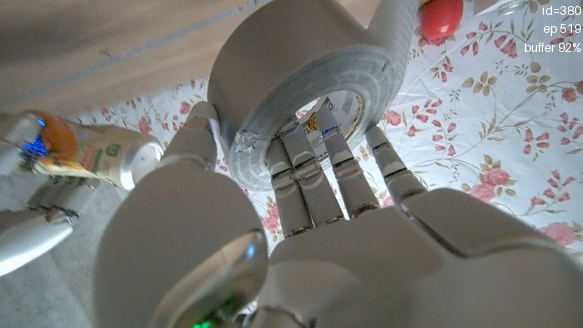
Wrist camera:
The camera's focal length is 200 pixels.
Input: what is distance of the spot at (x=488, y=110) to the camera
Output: 17.4 inches.
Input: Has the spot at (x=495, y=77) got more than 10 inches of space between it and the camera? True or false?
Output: True
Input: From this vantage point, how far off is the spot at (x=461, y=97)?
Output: Roughly 17.7 inches from the viewpoint.
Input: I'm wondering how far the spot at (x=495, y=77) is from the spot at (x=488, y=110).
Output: About 2.5 inches apart.
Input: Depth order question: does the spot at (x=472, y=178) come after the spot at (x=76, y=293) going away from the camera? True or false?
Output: False
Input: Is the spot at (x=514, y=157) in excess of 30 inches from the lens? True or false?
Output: False
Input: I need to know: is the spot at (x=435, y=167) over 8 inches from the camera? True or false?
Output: True
